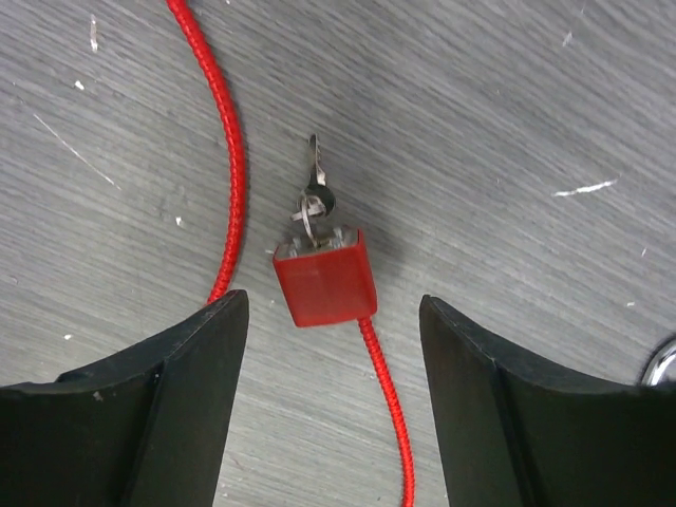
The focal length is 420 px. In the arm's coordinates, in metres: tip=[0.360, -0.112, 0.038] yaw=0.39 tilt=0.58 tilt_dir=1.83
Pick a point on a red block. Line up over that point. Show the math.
Red block: pixel (325, 278)
Spot straight below the gripper: (331, 300)
Error right in the picture ~ -0.003 m
Error up in the picture ~ 0.010 m
Picture right, in the arm's axes = (cos(yaw), sin(yaw)) = (cos(0.39), sin(0.39)) = (0.925, 0.380)
Picture up, in the arm's axes = (-sin(yaw), cos(yaw)) = (-0.380, 0.925)
Move = error right * picture right + error up * picture up = -0.003 * (0.925, 0.380) + 0.010 * (-0.380, 0.925) = (-0.007, 0.008) m
Target = tip + move = (0.360, -0.112) + (-0.007, 0.008) = (0.353, -0.104) m
Length of the move = sqrt((-0.007)**2 + 0.008**2) = 0.011 m
Lined up to begin with (within 0.02 m)? 0.011 < 0.02, so yes
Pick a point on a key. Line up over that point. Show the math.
Key: pixel (315, 190)
Spot straight below the gripper: (331, 300)
Error right in the picture ~ -0.005 m
Error up in the picture ~ 0.038 m
Picture right, in the arm's axes = (cos(yaw), sin(yaw)) = (cos(0.39), sin(0.39)) = (0.925, 0.380)
Picture up, in the arm's axes = (-sin(yaw), cos(yaw)) = (-0.380, 0.925)
Move = error right * picture right + error up * picture up = -0.005 * (0.925, 0.380) + 0.038 * (-0.380, 0.925) = (-0.019, 0.033) m
Target = tip + move = (0.360, -0.112) + (-0.019, 0.033) = (0.341, -0.079) m
Length of the move = sqrt((-0.019)**2 + 0.033**2) = 0.038 m
Lined up to begin with (within 0.02 m)? 0.038 >= 0.02, so no
